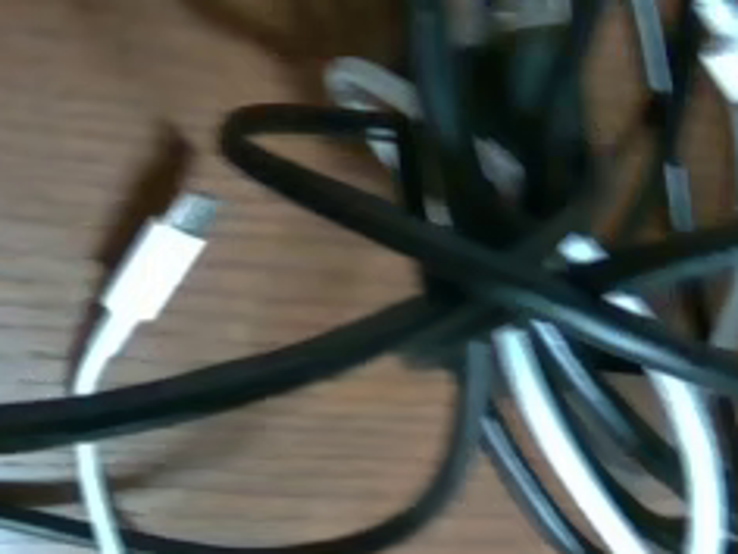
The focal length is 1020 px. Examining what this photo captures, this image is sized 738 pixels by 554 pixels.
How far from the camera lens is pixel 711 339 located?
24.8cm

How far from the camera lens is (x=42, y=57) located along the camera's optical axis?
15.5 cm

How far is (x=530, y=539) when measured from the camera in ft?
0.78

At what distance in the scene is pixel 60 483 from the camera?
174mm

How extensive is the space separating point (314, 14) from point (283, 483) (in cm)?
8.9

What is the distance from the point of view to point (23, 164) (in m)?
0.16

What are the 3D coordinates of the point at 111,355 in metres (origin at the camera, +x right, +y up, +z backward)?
(-0.045, -0.014, -0.172)

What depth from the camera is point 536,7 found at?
7.14 inches

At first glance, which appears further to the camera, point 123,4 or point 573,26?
point 573,26

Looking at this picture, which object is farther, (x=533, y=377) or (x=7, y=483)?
(x=533, y=377)

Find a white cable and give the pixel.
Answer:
(95, 499)

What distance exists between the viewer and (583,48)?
0.18 meters

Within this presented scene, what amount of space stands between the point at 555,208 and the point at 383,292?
37mm

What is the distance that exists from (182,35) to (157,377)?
0.06 metres

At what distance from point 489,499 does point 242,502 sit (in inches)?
2.37

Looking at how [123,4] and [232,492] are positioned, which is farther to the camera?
[232,492]

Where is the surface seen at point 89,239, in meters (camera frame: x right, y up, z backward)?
(-0.047, 0.006, -0.166)

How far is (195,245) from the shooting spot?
17.4 centimetres
